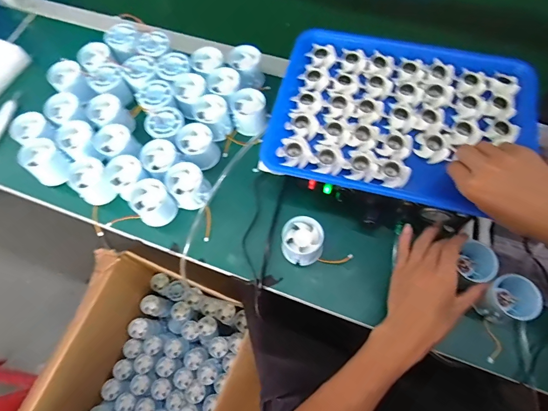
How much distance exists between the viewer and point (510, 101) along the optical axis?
0.467 meters

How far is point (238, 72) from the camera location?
1.803 feet

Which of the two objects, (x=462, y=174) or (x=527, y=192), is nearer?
(x=527, y=192)

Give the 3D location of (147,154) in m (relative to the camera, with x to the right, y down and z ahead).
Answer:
(-0.189, -0.076, 0.508)

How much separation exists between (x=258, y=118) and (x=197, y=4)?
1.808 feet

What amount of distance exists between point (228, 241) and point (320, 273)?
13.9cm

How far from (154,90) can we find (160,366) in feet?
2.522

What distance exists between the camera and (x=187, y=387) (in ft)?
3.035

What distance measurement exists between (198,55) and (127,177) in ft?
0.785

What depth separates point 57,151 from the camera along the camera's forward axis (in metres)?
0.513

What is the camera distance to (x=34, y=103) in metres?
0.609

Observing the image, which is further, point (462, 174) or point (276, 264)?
point (276, 264)

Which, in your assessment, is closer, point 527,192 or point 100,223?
point 527,192

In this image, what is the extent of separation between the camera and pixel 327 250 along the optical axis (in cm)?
47.5

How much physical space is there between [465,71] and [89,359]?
972mm

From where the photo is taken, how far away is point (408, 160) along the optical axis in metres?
0.447

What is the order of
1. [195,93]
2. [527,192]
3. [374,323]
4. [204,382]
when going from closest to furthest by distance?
[527,192] < [374,323] < [195,93] < [204,382]

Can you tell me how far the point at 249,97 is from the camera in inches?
21.23

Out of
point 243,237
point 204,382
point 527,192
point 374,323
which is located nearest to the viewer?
point 527,192

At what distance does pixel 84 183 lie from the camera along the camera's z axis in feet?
1.616

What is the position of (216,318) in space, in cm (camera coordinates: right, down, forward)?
(-15.6, 31.0, 92.9)

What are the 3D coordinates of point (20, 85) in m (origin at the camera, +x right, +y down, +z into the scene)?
(-0.461, -0.217, 0.613)

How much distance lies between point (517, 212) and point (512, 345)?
0.194 metres
